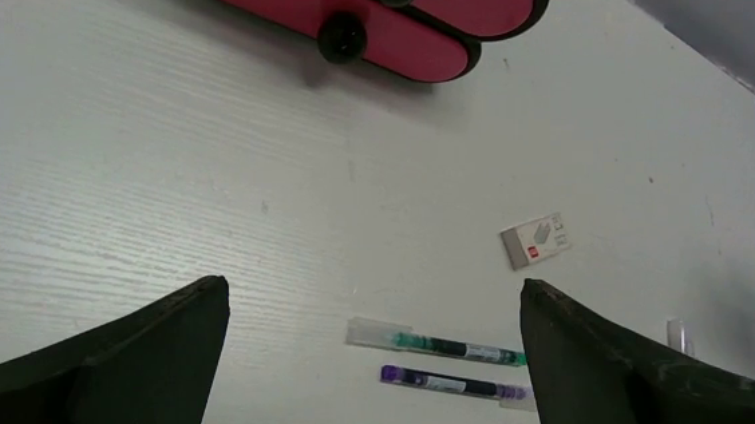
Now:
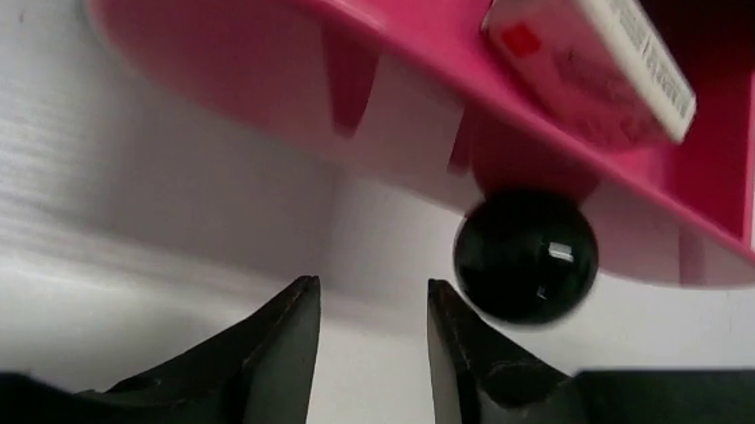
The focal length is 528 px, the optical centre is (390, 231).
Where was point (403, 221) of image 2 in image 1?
[406, 128]
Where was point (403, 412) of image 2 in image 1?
[420, 270]
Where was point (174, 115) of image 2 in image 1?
[235, 43]
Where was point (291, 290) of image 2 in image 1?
on the gripper
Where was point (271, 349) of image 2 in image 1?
on the gripper
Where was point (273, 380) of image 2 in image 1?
on the gripper
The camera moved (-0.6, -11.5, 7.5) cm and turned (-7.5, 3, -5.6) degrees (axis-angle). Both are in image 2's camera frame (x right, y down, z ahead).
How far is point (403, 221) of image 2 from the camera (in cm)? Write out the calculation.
Match in image 1: (406, 128)
Lens distortion: small
Corrected for the turn = (406, 128) rotated by (7.5, -3, 5.6) degrees = (392, 55)
Parallax in y = 55 - 221 = -166 px
Pixels from centre = 55 - 231 = -176 px
Depth = (focal length * move down - pixels from centre * move ahead) / parallax = (528 * (-11.5) - (-176) * 7.5) / (-166) = (-6072 - (-1320)) / (-166) = -4752 / (-166) = 28.6 cm
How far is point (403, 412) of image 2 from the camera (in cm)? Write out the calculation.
Match in image 1: (420, 270)
Lens distortion: small
Corrected for the turn = (420, 270) rotated by (7.5, -3, 5.6) degrees = (392, 202)
Parallax in y = 202 - 412 = -210 px
Pixels from centre = 202 - 231 = -29 px
Depth = (focal length * move down - pixels from centre * move ahead) / parallax = (528 * (-11.5) - (-29) * 7.5) / (-210) = (-6072 - (-217.5)) / (-210) = -5854.5 / (-210) = 27.9 cm
